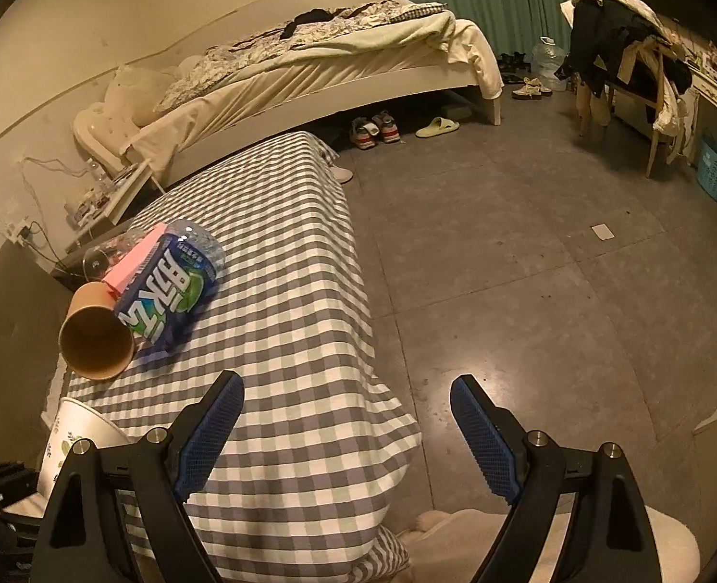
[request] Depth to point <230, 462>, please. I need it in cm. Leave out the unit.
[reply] 16
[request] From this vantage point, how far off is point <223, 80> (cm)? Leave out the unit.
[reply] 104
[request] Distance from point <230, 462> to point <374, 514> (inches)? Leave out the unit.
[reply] 4
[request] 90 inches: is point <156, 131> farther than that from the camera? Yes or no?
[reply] No
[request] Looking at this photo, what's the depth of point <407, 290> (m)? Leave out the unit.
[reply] 0.83
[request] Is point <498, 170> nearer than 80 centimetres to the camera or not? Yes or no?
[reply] No
